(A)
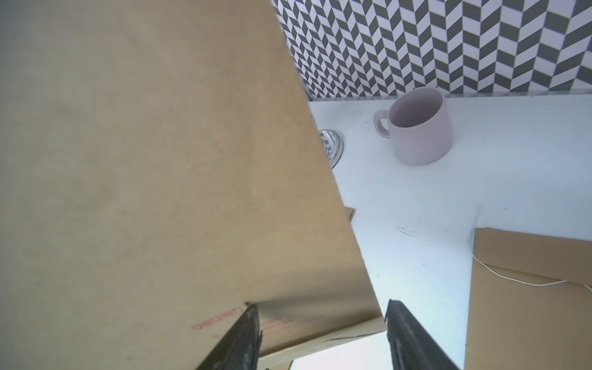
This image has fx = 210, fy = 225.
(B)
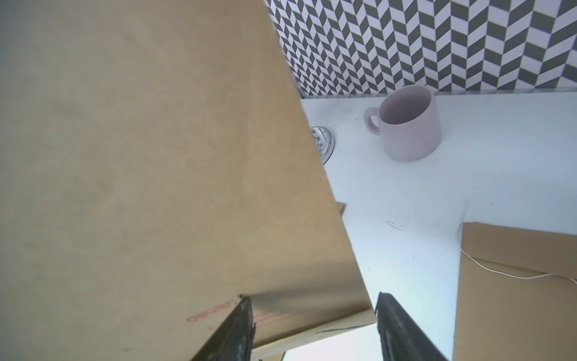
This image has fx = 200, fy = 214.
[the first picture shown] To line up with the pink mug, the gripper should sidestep right.
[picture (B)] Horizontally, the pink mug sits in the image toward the right.
